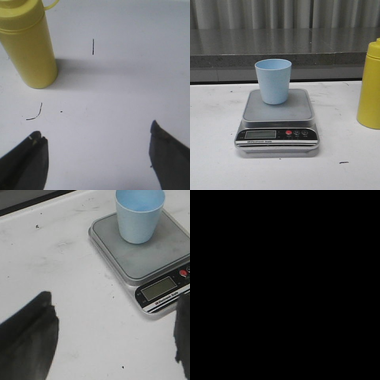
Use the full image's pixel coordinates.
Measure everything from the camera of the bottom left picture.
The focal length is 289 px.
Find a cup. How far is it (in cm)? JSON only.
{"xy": [138, 219], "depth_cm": 41.4}
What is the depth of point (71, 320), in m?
0.422
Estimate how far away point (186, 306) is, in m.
0.106
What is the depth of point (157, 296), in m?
0.427
